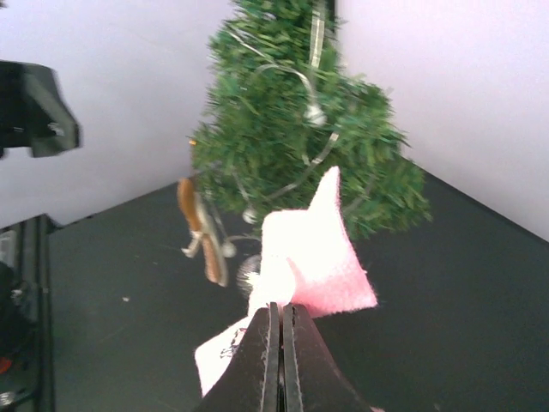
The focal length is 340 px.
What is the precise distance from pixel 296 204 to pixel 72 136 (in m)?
0.173

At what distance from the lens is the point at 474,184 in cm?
62.0

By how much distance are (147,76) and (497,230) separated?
700 millimetres

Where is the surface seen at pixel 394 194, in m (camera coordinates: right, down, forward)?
(0.111, -0.011, 0.303)

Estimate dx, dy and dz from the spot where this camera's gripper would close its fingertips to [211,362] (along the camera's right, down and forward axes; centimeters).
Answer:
(-2.7, 3.0, 4.0)

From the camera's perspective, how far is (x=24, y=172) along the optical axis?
2.130 ft

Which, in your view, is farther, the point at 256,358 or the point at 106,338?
the point at 106,338

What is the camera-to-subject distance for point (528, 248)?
20.26 inches

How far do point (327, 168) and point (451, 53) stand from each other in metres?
0.447

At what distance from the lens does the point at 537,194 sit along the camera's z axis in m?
0.526

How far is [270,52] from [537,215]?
1.744 ft

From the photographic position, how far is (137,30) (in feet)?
2.024

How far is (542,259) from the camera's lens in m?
0.497

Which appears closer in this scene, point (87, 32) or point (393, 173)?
point (393, 173)

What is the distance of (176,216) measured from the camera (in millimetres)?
659

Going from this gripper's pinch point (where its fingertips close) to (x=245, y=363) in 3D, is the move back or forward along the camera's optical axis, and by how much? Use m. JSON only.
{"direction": "back", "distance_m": 0.033}

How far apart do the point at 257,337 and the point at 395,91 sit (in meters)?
0.731

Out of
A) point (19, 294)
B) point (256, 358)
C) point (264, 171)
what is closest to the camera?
point (256, 358)

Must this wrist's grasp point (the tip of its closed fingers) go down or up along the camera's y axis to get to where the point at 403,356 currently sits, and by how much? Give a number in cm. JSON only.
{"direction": "down", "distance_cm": 15.2}

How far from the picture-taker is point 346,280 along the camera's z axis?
0.376 feet

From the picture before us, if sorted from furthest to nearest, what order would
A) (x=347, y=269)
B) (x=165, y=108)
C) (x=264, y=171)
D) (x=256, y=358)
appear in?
(x=165, y=108), (x=264, y=171), (x=347, y=269), (x=256, y=358)

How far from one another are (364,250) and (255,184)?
0.309 metres

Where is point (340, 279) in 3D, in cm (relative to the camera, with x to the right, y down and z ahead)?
(2.3, 2.5, 11.4)

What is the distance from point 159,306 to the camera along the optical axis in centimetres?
50.5

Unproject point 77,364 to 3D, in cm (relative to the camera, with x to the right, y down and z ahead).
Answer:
(-26.2, 21.3, 44.9)

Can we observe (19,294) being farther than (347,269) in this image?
Yes

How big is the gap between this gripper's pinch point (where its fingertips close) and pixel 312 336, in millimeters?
24
